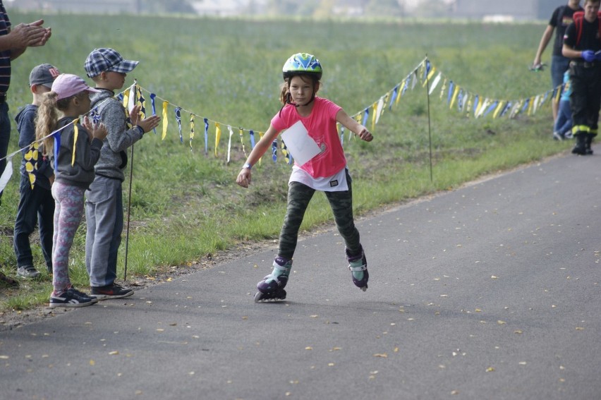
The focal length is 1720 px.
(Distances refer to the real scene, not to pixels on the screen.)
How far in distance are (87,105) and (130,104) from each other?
5.95 ft

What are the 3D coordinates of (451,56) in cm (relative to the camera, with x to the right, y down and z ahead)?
(580, -554, 6612)

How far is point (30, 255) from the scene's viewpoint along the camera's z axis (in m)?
14.1

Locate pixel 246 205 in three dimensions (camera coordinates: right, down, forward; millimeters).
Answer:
(-632, 66, 20125)

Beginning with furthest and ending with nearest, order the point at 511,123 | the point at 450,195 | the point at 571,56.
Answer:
the point at 511,123 > the point at 571,56 > the point at 450,195

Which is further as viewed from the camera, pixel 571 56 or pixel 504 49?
pixel 504 49

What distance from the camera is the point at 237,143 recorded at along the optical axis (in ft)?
92.3

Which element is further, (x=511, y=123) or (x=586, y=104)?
(x=511, y=123)

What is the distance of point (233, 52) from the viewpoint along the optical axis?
59.0 metres

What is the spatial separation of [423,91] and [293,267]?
2880 cm

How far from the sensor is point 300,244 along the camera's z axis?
16672 mm

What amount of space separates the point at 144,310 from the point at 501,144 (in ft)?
62.5

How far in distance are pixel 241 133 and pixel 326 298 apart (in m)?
3.85

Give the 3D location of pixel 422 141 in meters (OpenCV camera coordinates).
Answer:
(2.13, -1.02, 30.02)

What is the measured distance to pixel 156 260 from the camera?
1477cm

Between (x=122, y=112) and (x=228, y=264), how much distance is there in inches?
124

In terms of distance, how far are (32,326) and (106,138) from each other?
1742mm

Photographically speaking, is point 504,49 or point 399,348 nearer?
point 399,348

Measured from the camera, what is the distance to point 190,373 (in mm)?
9383

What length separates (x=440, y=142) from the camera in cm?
3012

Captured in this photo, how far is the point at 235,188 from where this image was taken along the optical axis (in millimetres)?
21703

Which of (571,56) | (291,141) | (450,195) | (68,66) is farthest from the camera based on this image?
(68,66)

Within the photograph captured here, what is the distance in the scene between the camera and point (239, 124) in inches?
1220
